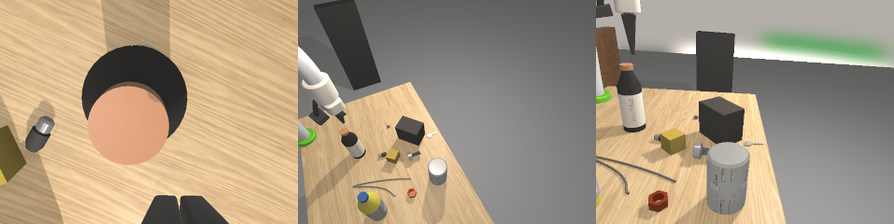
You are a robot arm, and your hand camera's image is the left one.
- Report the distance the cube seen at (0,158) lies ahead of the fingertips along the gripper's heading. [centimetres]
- Around 16.8cm.
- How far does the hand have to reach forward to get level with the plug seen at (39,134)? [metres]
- Around 0.185m.
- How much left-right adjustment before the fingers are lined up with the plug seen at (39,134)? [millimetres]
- 111mm to the left.
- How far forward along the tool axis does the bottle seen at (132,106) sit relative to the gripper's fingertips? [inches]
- Around 0.8in.
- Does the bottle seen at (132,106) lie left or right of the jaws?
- Left.
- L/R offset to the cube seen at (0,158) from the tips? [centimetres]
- 14.0cm to the left.
